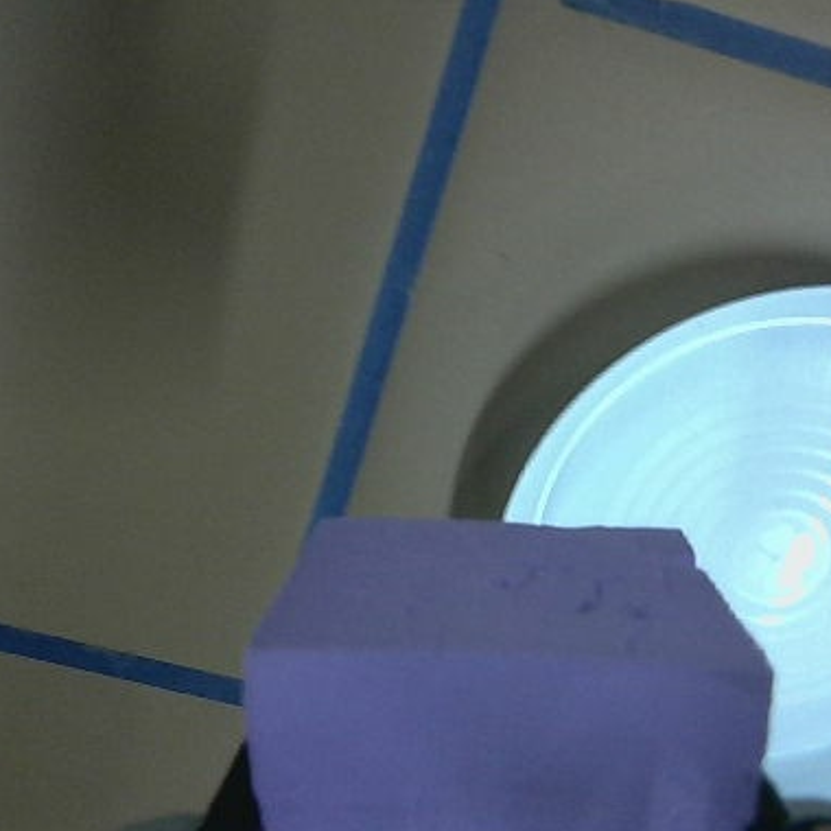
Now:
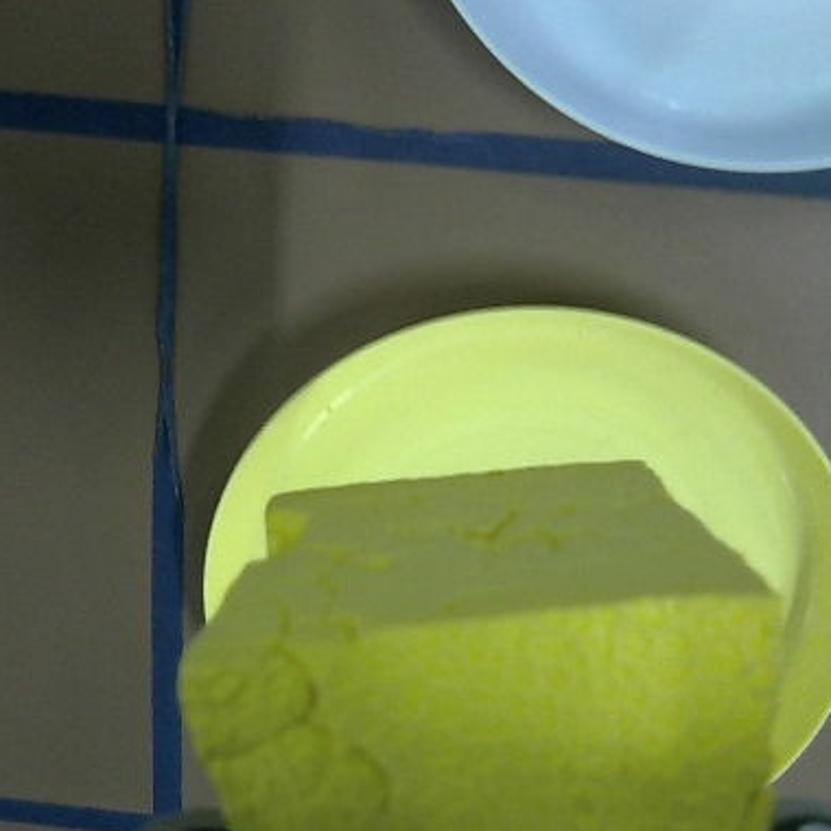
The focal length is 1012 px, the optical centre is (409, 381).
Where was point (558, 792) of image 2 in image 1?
out of view
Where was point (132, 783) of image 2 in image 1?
out of view
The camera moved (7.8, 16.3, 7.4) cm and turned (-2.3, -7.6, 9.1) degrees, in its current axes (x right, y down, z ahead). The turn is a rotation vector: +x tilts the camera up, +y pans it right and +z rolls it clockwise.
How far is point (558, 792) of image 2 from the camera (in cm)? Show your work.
Same point in image 1: out of view, so can't triangulate
Estimated depth ≈ 11.2 cm
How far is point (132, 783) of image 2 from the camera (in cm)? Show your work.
Same point in image 1: out of view, so can't triangulate
Estimated depth ≈ 35.4 cm
